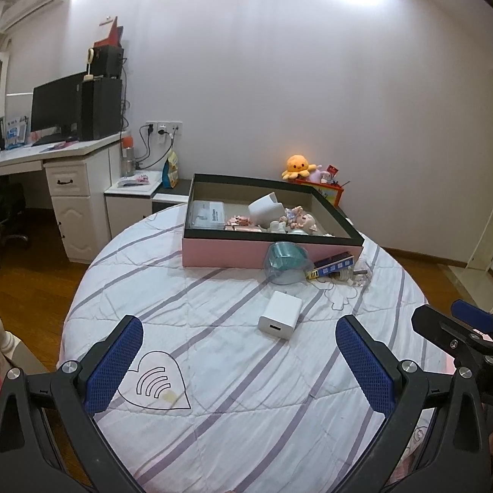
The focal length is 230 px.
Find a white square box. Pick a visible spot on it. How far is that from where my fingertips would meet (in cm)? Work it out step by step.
Where the fingertips would meet: pixel (236, 310), depth ≈ 13.1 cm
White square box: pixel (279, 319), depth ≈ 23.9 cm
Ahead = object depth - fingertip depth = 23.9 - 13.1 = 10.8 cm
Right of the fingertips ≈ 4.6 cm
Down from the fingertips ≈ 3.9 cm
Straight-line distance = sqrt(ahead^2 + right^2 + down^2) = sqrt(10.8^2 + 4.6^2 + 3.9^2) = 12.4 cm
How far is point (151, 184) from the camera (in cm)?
126.0
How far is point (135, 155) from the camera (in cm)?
138.1
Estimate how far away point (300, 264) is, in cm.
30.3
